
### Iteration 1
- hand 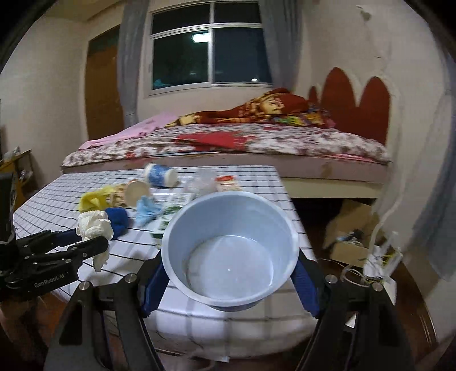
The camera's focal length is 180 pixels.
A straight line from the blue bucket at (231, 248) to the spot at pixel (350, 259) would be 82.4 centimeters long.
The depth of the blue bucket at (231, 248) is 12.8 centimeters.
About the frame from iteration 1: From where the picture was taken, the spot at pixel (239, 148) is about 65.4 centimeters away.
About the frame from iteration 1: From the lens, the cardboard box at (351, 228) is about 82.4 centimeters away.

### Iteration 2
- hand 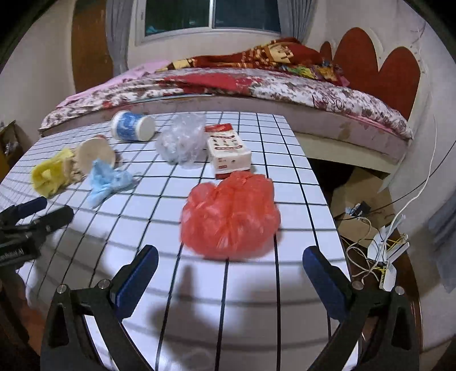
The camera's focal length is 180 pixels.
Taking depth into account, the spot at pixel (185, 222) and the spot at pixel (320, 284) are 10.9 centimeters apart.
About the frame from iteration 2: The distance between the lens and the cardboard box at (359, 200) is 74.5 centimeters.
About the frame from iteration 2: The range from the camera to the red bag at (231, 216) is 13.1 centimeters.

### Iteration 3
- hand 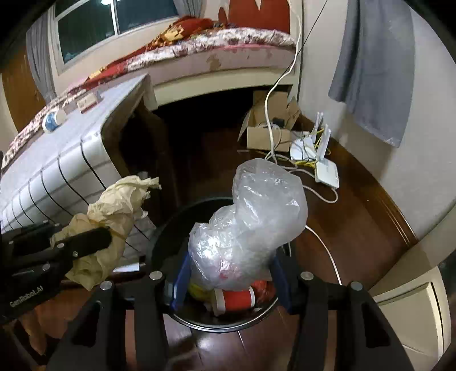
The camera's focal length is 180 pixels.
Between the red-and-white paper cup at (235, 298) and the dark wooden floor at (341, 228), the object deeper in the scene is the dark wooden floor.

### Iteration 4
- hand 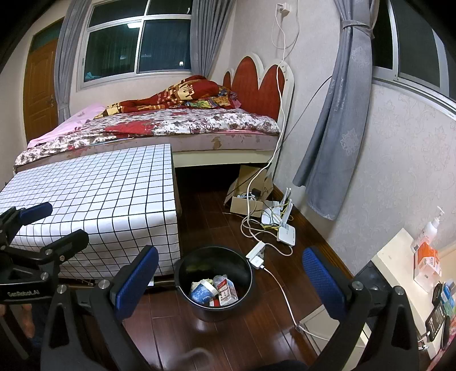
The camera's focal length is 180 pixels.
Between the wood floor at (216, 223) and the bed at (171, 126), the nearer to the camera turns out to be the bed.
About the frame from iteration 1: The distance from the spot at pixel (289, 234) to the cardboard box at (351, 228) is 99.6 centimeters.
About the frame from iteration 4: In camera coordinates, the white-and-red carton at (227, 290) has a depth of 53.3 centimeters.
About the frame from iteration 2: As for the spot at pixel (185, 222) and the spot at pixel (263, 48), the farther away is the spot at pixel (263, 48).
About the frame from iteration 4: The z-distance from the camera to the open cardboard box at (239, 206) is 106.4 centimeters.
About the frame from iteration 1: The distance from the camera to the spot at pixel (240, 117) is 144.6 centimeters.
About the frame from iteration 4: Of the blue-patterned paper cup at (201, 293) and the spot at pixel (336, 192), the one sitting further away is the spot at pixel (336, 192).
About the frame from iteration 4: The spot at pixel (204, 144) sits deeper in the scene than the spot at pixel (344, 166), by 39.9 centimeters.
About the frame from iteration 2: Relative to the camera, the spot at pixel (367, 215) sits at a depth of 68.6 centimeters.
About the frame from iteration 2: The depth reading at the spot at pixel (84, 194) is 21.0 centimeters.
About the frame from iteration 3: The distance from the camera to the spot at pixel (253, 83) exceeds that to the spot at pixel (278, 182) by 61.2 centimeters.
